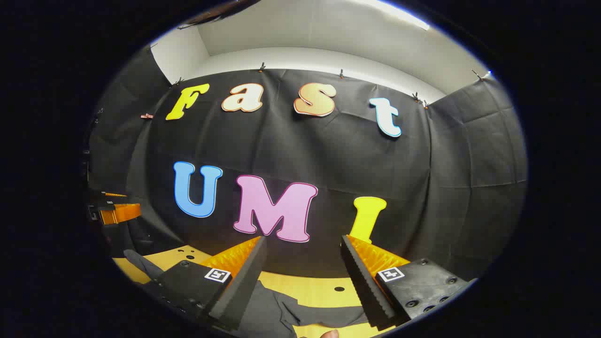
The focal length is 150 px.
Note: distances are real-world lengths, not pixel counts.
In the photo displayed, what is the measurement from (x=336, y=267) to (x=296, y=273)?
19.1 cm

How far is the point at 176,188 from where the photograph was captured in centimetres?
53.4

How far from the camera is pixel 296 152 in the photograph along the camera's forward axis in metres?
0.542

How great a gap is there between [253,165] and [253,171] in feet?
0.073

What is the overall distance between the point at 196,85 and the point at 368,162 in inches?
38.33

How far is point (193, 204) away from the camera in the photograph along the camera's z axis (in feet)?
1.874

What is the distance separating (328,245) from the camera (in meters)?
0.556

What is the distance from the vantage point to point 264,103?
1.823ft

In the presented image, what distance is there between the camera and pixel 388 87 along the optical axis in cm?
55.3

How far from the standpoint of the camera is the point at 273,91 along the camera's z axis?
1.827 ft

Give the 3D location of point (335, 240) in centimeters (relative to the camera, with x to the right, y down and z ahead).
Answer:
(13.9, 31.1, 55.4)

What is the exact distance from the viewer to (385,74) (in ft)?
1.905

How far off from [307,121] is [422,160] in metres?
0.568

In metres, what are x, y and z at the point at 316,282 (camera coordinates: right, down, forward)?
(0.070, 0.578, 0.524)

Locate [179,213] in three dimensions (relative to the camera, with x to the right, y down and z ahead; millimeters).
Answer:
(-601, 228, 538)

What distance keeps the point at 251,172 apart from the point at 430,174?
81.2 cm

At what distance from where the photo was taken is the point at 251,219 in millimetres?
553

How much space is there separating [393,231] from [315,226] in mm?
365
